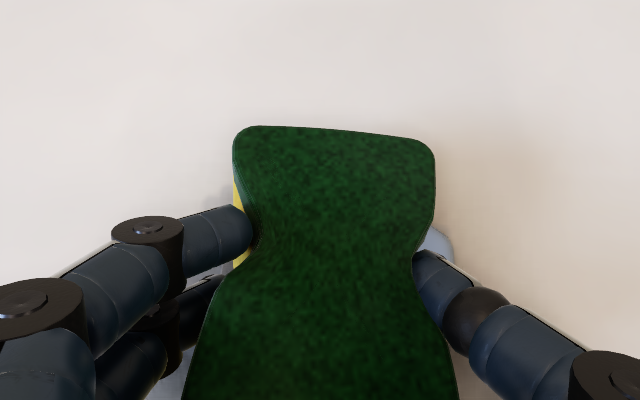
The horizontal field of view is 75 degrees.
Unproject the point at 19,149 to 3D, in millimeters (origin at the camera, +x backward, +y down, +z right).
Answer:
(-163, -20, -117)

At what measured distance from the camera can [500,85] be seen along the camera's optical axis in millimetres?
195

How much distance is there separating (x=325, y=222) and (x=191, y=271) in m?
0.038

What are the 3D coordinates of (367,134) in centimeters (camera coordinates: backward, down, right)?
(-13.6, -2.1, 1.5)

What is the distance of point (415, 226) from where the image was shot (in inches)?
4.74

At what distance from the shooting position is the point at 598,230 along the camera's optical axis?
0.160 meters

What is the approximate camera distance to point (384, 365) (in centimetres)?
10.0

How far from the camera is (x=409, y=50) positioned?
20.4cm

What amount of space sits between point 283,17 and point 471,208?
5.18 inches

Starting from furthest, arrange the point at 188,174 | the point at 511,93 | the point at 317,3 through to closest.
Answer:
the point at 317,3, the point at 511,93, the point at 188,174

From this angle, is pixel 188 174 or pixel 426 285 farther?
pixel 188 174

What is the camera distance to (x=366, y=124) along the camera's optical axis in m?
0.179

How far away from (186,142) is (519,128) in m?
0.142

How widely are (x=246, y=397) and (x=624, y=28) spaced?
0.841ft

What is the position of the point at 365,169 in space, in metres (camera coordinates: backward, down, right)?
(-0.129, -0.009, 0.014)

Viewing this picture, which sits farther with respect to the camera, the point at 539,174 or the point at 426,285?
the point at 539,174

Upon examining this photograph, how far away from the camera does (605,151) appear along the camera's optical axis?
17.9 cm

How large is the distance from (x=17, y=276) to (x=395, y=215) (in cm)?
12.5

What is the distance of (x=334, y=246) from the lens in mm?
115

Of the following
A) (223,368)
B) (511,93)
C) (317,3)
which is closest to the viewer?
(223,368)

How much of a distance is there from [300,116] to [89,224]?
91 millimetres

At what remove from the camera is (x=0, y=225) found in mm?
147
